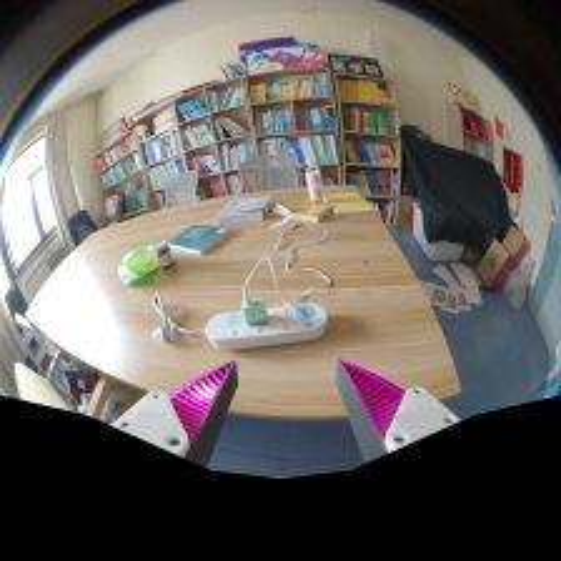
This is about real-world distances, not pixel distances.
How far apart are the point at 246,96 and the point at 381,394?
2.328 m

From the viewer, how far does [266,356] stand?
0.388 meters

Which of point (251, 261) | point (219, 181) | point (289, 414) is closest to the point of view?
point (289, 414)

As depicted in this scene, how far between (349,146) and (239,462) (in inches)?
98.99

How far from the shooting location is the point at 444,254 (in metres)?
1.548

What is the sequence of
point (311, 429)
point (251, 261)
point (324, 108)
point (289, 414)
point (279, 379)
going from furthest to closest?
point (324, 108), point (311, 429), point (251, 261), point (279, 379), point (289, 414)

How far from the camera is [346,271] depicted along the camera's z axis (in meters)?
0.552

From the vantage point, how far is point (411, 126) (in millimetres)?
1514

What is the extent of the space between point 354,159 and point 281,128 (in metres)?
0.771

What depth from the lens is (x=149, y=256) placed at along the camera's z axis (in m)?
0.670

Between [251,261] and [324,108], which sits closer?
[251,261]

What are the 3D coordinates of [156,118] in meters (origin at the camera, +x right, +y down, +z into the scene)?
(-1.463, -1.893, 1.684)

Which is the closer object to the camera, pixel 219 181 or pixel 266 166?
pixel 266 166

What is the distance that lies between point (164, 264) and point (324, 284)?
1.735 feet

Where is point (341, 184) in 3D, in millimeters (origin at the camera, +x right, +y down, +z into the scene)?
(615, -969, 2008)

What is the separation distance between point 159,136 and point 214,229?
2.124 meters

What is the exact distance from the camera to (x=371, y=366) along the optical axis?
1.101 feet

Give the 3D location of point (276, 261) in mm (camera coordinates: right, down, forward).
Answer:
(-12, -53, 629)

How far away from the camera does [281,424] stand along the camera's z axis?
2.731ft

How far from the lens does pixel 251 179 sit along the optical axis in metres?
1.633

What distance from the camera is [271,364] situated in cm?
37.3

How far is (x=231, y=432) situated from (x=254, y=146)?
2.277 m

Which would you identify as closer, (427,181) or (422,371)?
(422,371)
